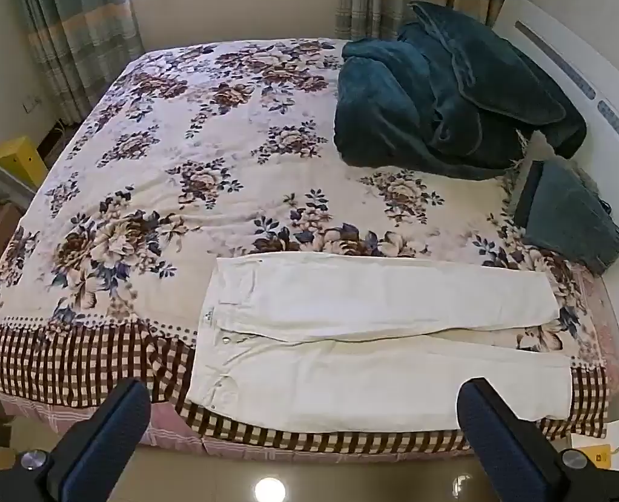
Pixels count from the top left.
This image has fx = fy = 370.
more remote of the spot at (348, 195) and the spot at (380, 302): The spot at (348, 195).
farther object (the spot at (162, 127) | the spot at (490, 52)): The spot at (162, 127).
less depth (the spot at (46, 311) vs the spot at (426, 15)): The spot at (46, 311).
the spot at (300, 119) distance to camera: 49.1 inches.
